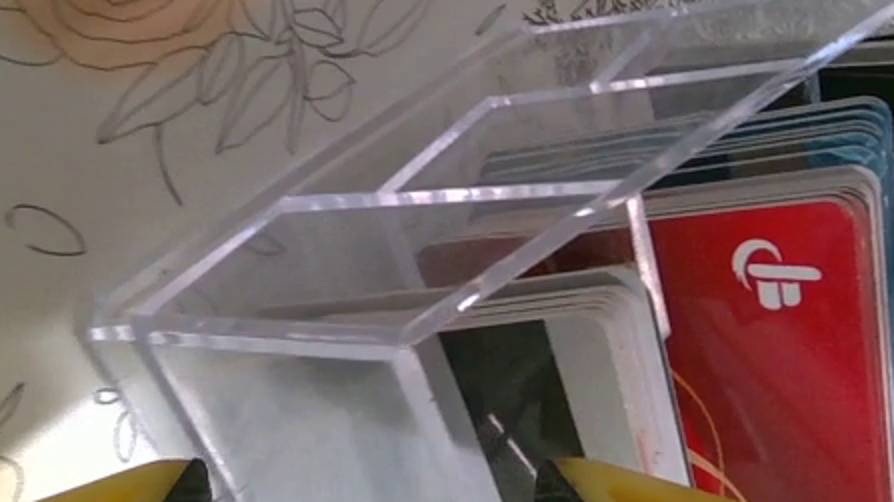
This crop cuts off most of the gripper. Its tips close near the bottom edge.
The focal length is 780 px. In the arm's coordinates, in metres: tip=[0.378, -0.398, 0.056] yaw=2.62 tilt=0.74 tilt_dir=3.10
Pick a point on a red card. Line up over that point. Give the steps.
Red card: at (767, 287)
Spot straight below the gripper: (261, 428)
Offset right in the picture ≈ 0.042 m
Offset up in the picture ≈ 0.023 m
Picture right, in the arm's axes = (cos(yaw), sin(yaw)) = (cos(2.62), sin(2.62)) = (-0.867, 0.498)
Picture up, in the arm's axes = (-sin(yaw), cos(yaw)) = (-0.498, -0.867)
Move = offset right × picture right + offset up × picture up = 0.042 × (-0.867, 0.498) + 0.023 × (-0.498, -0.867) = (-0.048, 0.001) m
Target = tip + move = (0.378, -0.398) + (-0.048, 0.001) = (0.330, -0.397) m
Length of the move = √((-0.048)² + 0.001²) = 0.048 m
Lined up to begin with (within 0.02 m)? 0.048 ≥ 0.02, so no
